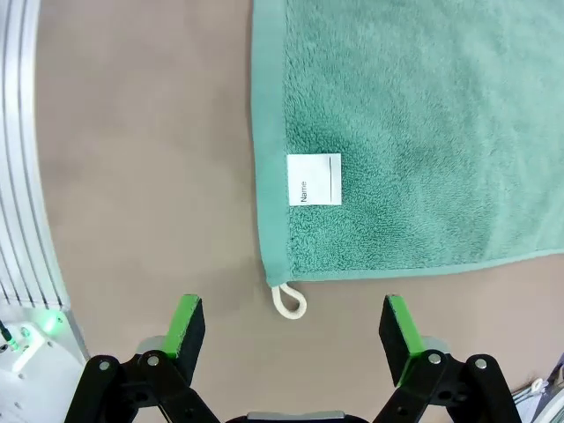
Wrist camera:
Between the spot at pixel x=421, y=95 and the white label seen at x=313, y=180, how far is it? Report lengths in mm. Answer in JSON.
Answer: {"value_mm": 86}
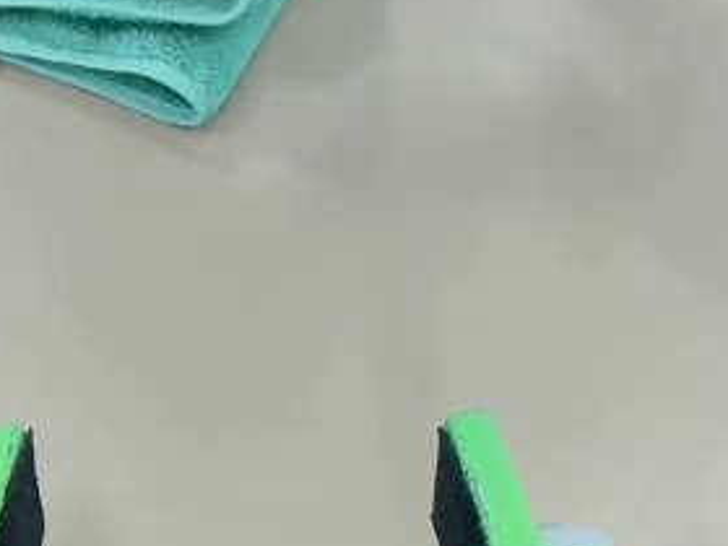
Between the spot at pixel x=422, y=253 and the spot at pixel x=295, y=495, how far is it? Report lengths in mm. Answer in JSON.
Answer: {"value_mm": 105}
